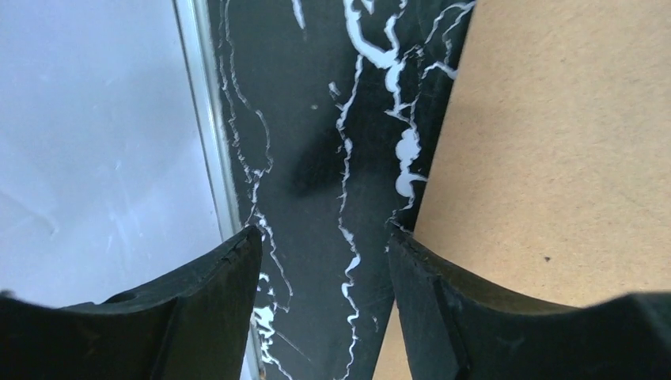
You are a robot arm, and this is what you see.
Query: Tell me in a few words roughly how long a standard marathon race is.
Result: About 42 kilometres
Query: Give me the difference in range between point column 532, row 204 and point column 210, row 283, the first being farther.
Result: about 0.035 m
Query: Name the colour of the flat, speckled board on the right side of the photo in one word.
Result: Tan
Query: Find the depth of point column 66, row 149.
Result: about 0.135 m
Query: Which has the larger depth value, point column 358, row 132 or the black table @ column 320, row 237?
Result: the black table @ column 320, row 237
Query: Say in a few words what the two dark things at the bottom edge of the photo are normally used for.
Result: Gripping and picking up objects
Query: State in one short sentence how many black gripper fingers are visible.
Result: There are two black gripper fingers visible.
